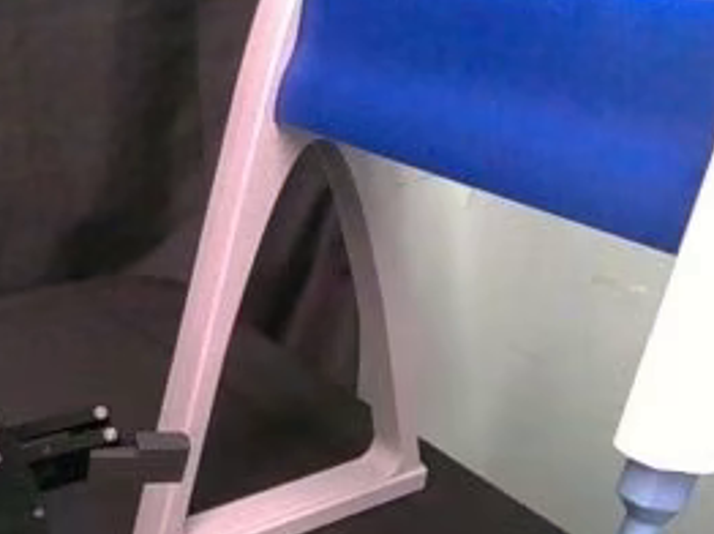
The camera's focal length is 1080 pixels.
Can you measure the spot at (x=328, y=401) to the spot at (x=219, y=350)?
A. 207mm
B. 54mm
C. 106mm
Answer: A
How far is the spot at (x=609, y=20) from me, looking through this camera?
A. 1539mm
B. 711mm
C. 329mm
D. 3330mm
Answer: C
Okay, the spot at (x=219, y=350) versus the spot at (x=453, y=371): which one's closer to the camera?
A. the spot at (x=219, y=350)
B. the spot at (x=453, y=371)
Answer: A
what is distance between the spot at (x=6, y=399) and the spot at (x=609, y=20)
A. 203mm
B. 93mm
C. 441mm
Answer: C
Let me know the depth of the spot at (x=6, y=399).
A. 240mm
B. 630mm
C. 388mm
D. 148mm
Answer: B
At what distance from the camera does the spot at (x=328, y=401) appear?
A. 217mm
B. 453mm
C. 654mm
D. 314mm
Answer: C
